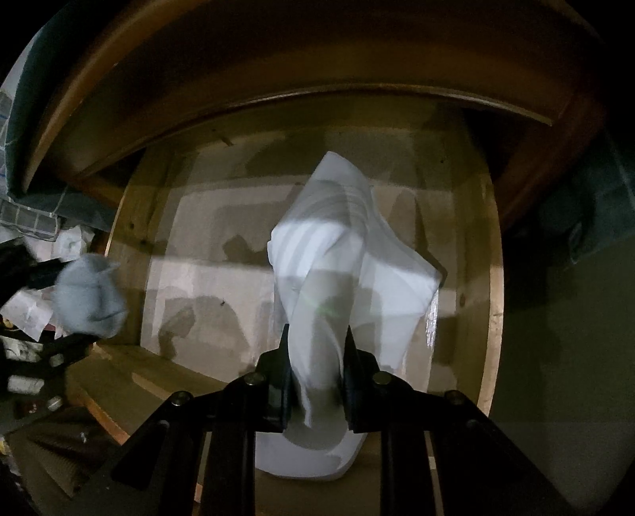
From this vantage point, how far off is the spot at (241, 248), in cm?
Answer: 24.3 centimeters
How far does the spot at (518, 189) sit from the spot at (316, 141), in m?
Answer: 0.215 meters
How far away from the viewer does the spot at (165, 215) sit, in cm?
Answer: 28.0 centimeters
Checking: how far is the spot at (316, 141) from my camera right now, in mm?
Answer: 254 millimeters
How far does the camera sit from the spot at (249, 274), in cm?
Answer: 23.5 centimeters
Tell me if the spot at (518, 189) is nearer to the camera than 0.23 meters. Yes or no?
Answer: Yes
